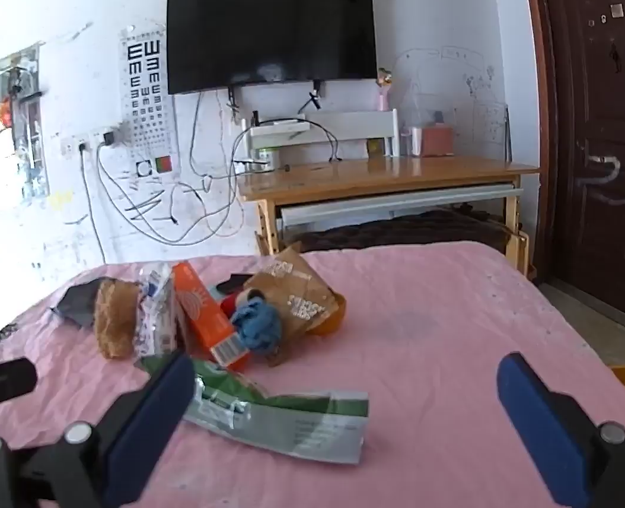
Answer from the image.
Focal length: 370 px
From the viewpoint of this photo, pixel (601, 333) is 1.3 m away.
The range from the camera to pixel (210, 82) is 1.4 m.
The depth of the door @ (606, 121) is 1.2 m.
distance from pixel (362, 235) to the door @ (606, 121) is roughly 1.3 m
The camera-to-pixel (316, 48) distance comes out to 1.5 m.
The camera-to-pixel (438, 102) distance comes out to 1.7 m.
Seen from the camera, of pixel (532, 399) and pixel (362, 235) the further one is pixel (362, 235).
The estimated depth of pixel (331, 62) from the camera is 1.5 m.
